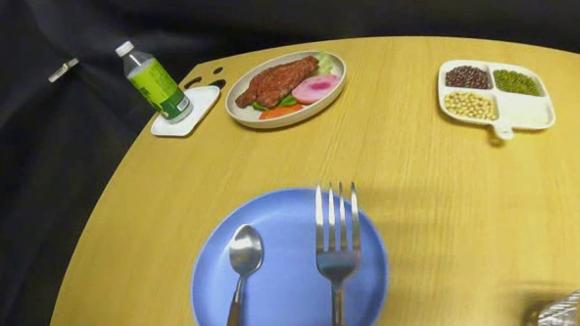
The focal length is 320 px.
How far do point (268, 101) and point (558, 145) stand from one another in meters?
0.421

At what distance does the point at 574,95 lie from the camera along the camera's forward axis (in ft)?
1.124

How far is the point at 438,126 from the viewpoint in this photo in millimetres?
382

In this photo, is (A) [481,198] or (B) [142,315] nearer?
(A) [481,198]

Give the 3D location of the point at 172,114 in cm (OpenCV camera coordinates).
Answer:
(-23.3, -12.0, 60.8)

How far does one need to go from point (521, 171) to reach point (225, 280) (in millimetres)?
357

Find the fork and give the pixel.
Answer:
(337, 240)

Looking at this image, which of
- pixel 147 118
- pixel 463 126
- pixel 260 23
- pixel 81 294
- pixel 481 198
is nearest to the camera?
pixel 481 198

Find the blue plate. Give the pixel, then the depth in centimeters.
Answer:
(285, 303), 27.8 centimeters

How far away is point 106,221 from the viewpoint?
510 millimetres

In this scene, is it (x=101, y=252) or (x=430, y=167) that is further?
(x=101, y=252)

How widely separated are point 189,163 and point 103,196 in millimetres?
230

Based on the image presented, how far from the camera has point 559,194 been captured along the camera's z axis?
256 millimetres

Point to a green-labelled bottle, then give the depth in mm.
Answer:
(154, 81), 553 mm

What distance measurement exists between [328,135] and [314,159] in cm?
4.8

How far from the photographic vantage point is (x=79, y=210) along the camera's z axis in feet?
2.918

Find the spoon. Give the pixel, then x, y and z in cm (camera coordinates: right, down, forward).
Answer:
(239,293), at (-5.5, 14.7, 29.6)

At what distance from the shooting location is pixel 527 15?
1.444ft

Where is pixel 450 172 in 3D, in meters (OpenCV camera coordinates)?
(0.177, 0.007, 0.327)

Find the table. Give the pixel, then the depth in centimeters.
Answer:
(461, 197), 30.1 centimeters

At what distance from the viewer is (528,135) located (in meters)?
0.323

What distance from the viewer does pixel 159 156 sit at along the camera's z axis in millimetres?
575
